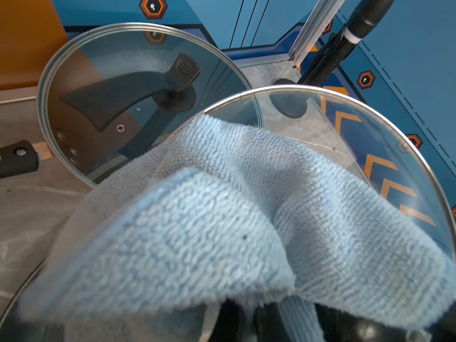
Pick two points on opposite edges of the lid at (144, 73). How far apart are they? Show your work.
Real size ≈ 28.3 cm
Endpoints: (45, 136), (200, 39)
Size in the image = sqrt((200 - 45)^2 + (136 - 39)^2) = 183 px
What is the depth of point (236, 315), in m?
0.062
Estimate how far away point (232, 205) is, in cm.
6.3
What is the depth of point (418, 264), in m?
0.064
